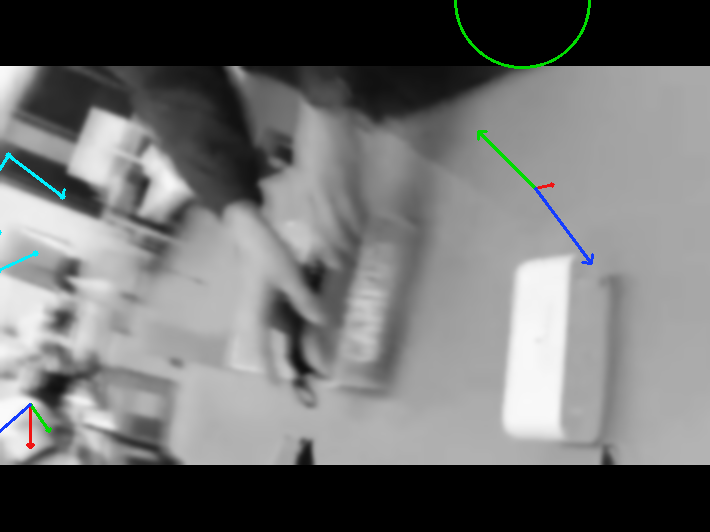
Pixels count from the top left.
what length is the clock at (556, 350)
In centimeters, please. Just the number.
13.6

